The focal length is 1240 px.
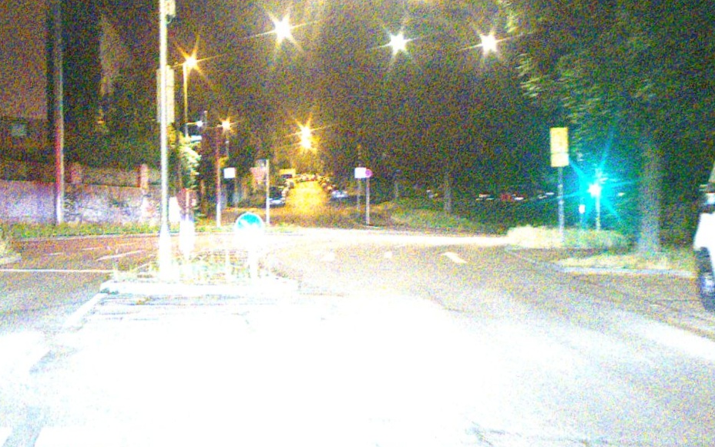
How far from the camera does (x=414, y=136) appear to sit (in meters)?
71.9

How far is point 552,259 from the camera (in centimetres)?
2615

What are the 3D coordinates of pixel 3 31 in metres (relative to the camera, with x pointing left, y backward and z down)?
(14.42, -49.83, -7.45)

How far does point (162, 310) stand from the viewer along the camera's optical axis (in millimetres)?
15785

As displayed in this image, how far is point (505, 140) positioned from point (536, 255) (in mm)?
45217

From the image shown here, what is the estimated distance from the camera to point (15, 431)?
776cm

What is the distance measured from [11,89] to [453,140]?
30.3 meters

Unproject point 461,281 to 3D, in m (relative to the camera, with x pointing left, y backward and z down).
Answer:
(-1.75, -21.06, 0.93)

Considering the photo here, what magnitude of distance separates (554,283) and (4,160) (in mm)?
30015

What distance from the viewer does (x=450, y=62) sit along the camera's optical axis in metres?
71.7

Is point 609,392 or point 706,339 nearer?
point 609,392

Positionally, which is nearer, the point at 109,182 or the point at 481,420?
the point at 481,420

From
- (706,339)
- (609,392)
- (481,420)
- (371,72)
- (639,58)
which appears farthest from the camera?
(371,72)

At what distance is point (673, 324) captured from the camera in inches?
577

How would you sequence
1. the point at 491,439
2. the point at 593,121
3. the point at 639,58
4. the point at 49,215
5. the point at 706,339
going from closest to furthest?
the point at 491,439 < the point at 706,339 < the point at 639,58 < the point at 593,121 < the point at 49,215

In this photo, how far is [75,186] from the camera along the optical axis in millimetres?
48277

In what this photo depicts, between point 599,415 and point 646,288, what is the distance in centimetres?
1151

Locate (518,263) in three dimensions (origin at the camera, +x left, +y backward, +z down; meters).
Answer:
(-3.45, -26.90, 0.80)

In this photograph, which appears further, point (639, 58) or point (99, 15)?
point (99, 15)

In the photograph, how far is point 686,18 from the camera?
70.4 ft

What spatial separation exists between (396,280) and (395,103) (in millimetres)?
51954

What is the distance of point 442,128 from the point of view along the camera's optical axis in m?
72.3

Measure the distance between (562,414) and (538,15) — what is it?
660 inches
